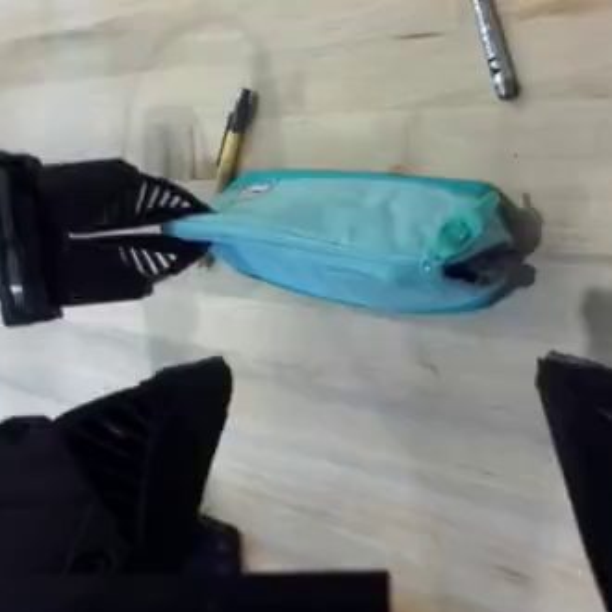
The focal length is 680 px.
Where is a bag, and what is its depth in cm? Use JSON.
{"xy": [384, 242], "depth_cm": 35.8}
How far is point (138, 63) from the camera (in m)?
0.585
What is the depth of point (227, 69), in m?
0.525
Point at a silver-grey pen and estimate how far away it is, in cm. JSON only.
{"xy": [505, 82], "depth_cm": 39.0}
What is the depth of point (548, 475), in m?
0.410
